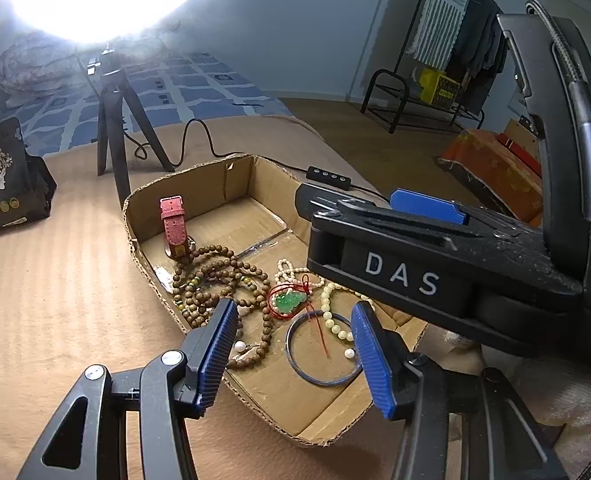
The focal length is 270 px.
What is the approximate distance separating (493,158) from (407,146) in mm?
570

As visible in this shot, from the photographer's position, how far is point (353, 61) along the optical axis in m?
1.70

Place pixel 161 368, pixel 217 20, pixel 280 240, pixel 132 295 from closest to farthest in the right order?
1. pixel 161 368
2. pixel 132 295
3. pixel 280 240
4. pixel 217 20

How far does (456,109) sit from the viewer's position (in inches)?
85.37

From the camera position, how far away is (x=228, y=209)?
1.051 feet

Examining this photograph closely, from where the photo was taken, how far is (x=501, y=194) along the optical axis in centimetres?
116.5

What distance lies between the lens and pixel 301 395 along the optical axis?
0.19 m

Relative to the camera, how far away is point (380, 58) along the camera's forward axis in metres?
1.75

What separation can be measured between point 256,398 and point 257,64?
1.76 m

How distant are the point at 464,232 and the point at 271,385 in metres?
0.18

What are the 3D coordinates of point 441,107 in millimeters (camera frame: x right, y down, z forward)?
(1201, -1082, 1798)

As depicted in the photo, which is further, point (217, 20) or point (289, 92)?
point (289, 92)

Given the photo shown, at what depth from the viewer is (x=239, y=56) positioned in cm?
133.8

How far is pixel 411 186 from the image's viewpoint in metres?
1.20

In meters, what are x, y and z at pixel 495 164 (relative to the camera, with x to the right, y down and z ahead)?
(1.093, -0.409, 1.144)

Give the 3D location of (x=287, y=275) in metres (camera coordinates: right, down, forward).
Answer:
(-0.008, 0.036, 0.274)

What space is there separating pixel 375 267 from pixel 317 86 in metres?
2.04

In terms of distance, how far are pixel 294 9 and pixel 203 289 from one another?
1.77 metres

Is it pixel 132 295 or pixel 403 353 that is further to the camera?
pixel 132 295

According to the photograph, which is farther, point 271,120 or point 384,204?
point 271,120

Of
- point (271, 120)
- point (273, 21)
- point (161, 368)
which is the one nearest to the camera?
point (161, 368)

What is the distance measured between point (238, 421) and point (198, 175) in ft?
0.79

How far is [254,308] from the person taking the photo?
0.790 ft
